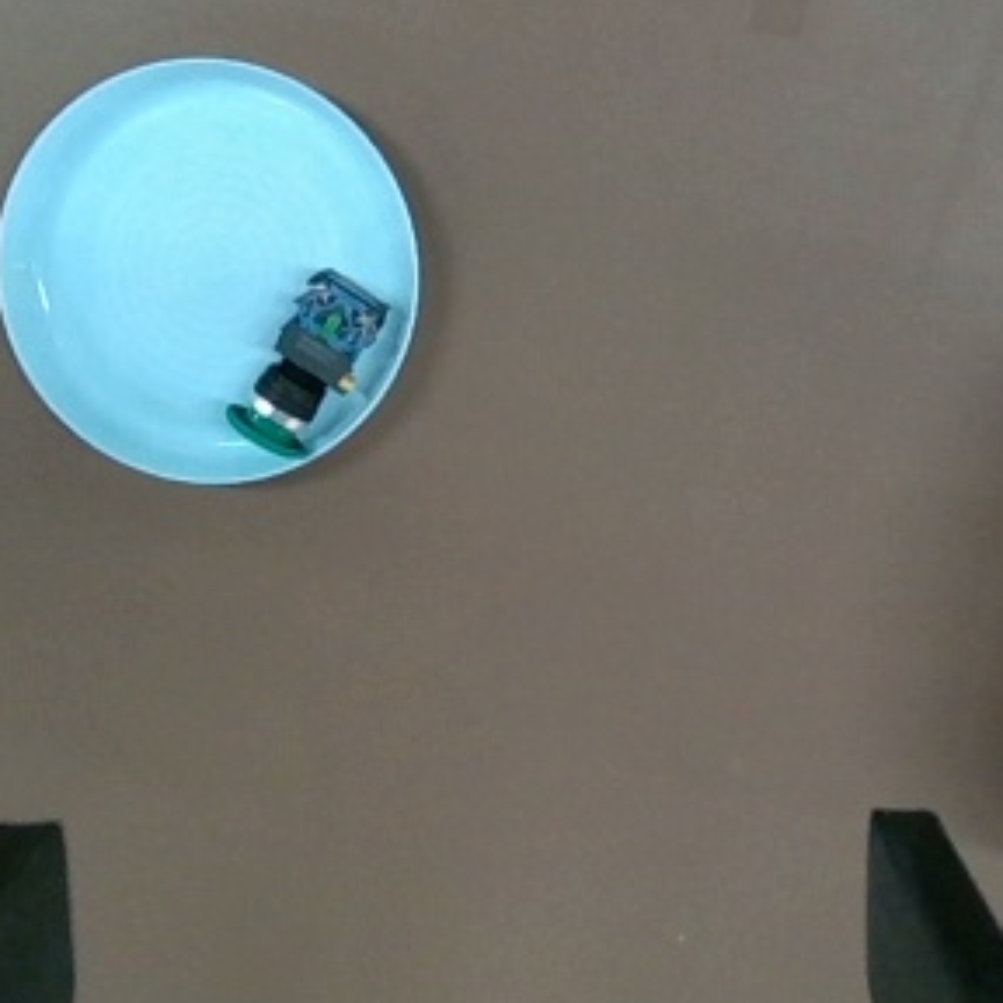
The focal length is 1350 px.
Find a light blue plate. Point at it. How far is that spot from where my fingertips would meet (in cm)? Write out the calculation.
Where the fingertips would meet: at (476, 838), depth ≈ 16.4 cm
Light blue plate: at (189, 189), depth ≈ 59.3 cm
Forward = object depth - fingertip depth = 59.3 - 16.4 = 42.9 cm
Right of the fingertips ≈ -15.3 cm
Down from the fingertips ≈ -12.3 cm
Straight-line distance = √(forward² + right² + down²) = √(42.9² + (-15.3)² + (-12.3)²) = 47.2 cm
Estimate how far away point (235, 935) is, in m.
0.638
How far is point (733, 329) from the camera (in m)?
0.597
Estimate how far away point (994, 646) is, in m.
0.610
